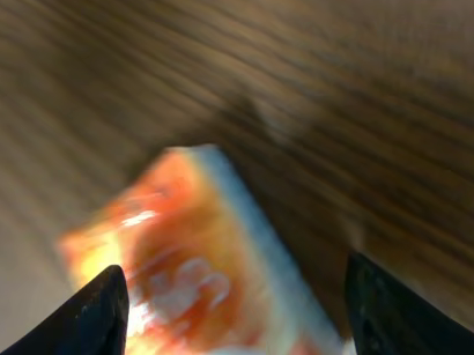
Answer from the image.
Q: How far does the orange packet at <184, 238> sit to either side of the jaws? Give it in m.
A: Left by 0.010 m.
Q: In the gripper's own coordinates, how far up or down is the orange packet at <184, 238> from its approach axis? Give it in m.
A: Up by 0.012 m.
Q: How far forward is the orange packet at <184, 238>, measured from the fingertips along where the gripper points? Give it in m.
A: 0.006 m.
